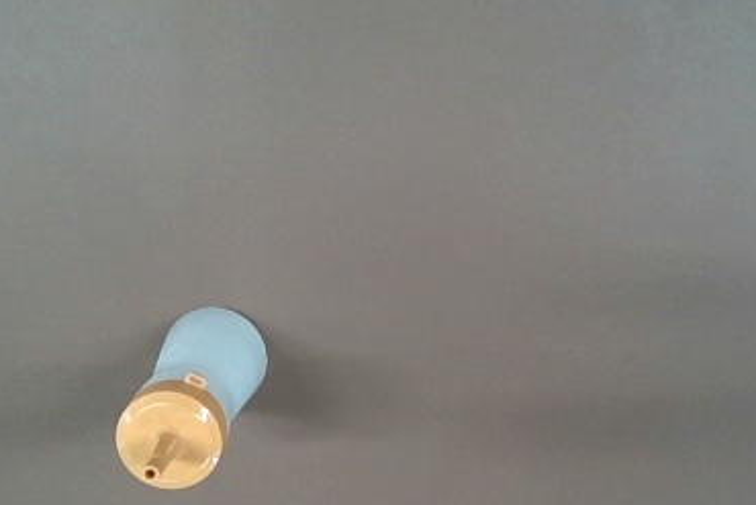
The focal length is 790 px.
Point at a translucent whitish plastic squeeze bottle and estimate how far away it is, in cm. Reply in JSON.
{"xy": [174, 426], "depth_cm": 39.1}
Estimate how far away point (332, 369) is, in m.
0.551
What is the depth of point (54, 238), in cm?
52.1
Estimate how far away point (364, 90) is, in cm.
49.8
